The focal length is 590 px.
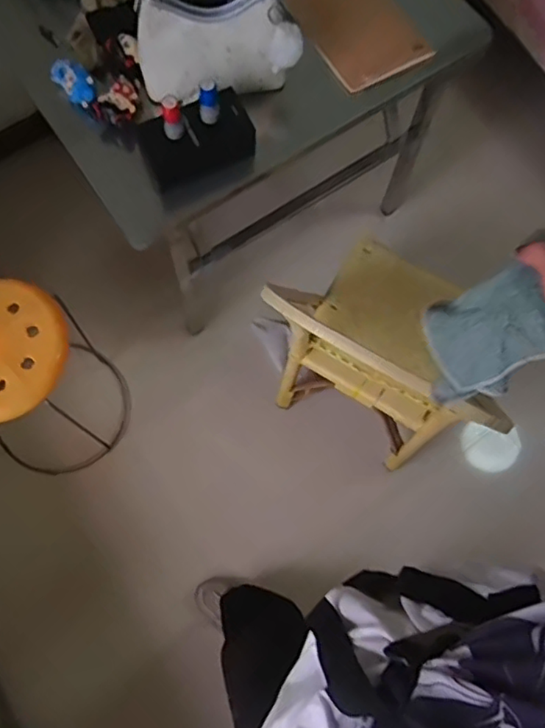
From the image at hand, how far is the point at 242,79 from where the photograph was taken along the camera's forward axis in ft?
3.379

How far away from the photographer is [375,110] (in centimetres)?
128.1

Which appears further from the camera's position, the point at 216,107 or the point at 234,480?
the point at 234,480

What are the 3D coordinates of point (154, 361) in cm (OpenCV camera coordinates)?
(-29.4, -0.6, 144.1)

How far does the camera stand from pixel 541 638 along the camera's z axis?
0.966ft

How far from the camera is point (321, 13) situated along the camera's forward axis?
4.001ft

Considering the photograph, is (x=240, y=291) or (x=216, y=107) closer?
(x=216, y=107)

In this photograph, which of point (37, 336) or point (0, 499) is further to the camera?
point (0, 499)

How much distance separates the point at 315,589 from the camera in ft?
4.819

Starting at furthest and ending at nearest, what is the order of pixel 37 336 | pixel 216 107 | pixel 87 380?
pixel 87 380, pixel 37 336, pixel 216 107

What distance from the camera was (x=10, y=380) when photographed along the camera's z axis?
1025 mm

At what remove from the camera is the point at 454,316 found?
0.565m

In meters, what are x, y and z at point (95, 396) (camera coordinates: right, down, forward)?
(-0.426, 0.078, 1.383)

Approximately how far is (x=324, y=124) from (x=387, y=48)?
17.6 centimetres

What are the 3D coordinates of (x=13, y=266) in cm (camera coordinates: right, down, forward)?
(-74.9, -28.1, 167.8)

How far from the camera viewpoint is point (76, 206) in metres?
1.635

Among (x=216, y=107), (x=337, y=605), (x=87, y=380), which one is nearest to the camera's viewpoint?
(x=337, y=605)

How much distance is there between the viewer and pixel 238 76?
102.2 cm

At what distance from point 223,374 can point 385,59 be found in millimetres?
752

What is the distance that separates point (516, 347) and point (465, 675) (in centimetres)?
29.4

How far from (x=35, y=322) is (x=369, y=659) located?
2.808ft

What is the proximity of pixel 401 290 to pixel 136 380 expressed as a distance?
0.669 meters

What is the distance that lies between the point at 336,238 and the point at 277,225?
0.158 m
